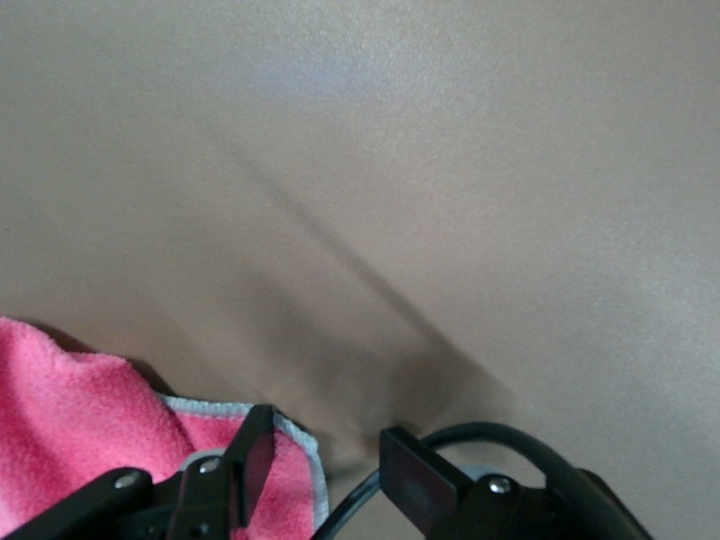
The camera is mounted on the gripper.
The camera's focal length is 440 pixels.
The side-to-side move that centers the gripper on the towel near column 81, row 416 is eight centimetres to the left.
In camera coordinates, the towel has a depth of fifteen centimetres.
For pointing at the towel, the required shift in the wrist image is up.
